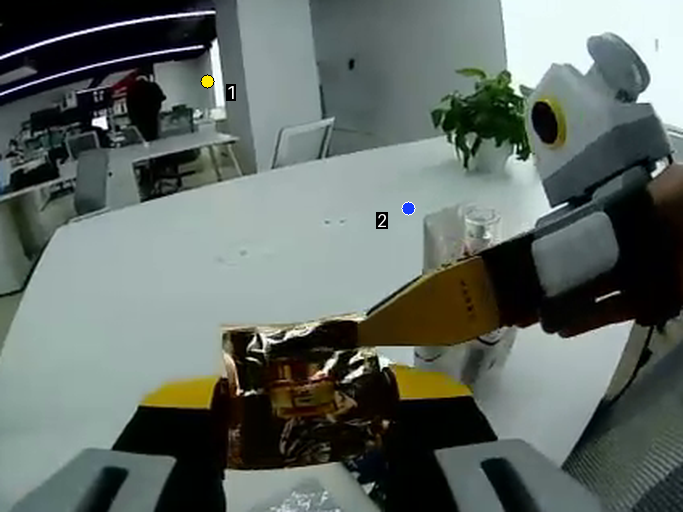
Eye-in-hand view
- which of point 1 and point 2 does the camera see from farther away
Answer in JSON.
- {"value": "point 1"}
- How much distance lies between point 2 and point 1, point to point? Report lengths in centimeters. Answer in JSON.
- {"value_cm": 578.3}
